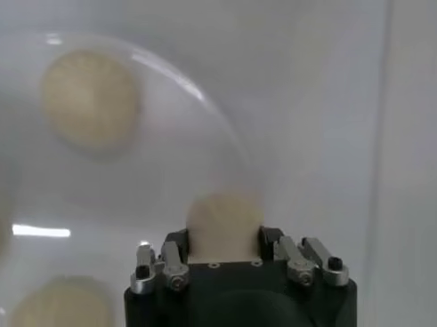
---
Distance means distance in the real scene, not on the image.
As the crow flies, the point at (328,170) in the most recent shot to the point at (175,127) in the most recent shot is 19.8 cm.
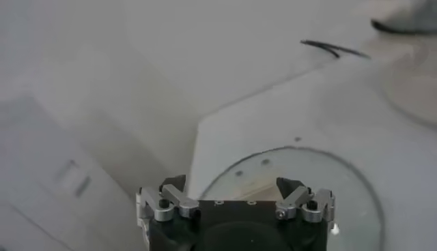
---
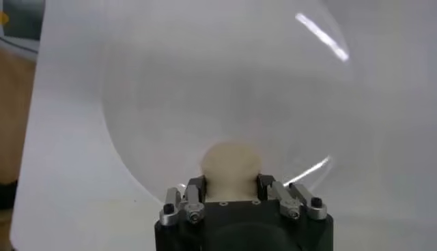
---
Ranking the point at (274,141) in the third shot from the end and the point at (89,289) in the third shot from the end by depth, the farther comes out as the point at (274,141) in the third shot from the end.
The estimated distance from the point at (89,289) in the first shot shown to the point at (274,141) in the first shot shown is 24.1 cm.
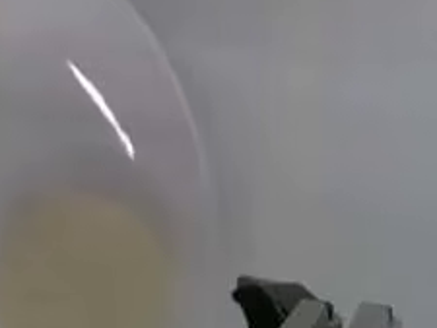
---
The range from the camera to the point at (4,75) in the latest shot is 27.3 cm.
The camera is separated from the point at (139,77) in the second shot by 64.6 cm.
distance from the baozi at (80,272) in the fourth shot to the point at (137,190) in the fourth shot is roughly 4.7 cm
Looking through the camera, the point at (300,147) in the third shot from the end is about 41.9 cm away.
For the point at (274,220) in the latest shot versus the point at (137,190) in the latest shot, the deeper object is the point at (274,220) in the latest shot.
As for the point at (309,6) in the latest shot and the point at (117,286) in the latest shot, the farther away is the point at (309,6) in the latest shot.
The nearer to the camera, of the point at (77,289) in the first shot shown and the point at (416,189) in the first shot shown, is the point at (77,289) in the first shot shown.
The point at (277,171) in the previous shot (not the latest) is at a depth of 30.3 cm.
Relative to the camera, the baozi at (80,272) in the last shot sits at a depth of 29.0 cm.
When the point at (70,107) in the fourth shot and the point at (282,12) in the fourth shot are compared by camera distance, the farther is the point at (282,12) in the fourth shot.
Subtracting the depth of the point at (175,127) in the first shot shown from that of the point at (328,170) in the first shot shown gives 7.6 cm.
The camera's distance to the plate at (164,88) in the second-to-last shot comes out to 28.5 cm.
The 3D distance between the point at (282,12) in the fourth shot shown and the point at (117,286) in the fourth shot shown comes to 17.9 cm.
